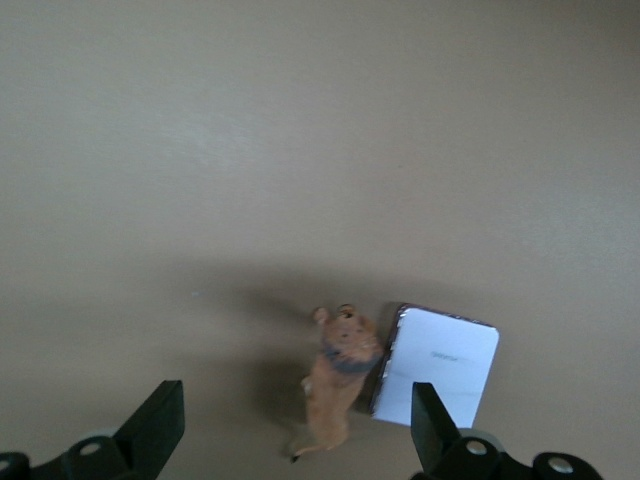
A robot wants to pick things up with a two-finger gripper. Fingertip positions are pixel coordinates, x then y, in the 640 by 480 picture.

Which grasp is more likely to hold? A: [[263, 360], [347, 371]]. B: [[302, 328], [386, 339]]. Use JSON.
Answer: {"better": "B", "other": "finger_hits_object"}

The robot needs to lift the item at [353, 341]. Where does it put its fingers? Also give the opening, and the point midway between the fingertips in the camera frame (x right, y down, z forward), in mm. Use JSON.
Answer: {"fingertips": [[304, 305], [384, 375]], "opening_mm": 69, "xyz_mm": [14, 59, 238]}

